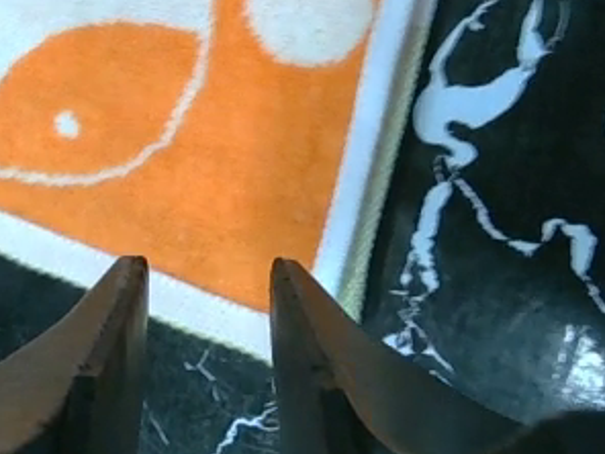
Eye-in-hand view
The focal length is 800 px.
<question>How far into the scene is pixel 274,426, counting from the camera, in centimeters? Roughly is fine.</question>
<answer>22 cm</answer>
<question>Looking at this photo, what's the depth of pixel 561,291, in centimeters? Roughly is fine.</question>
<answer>18 cm</answer>
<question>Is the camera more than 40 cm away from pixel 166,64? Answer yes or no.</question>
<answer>No</answer>
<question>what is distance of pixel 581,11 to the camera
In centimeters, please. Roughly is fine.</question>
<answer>17 cm</answer>
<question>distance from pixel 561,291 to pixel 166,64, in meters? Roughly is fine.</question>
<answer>0.11 m</answer>
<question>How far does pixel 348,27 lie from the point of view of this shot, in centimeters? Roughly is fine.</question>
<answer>18 cm</answer>
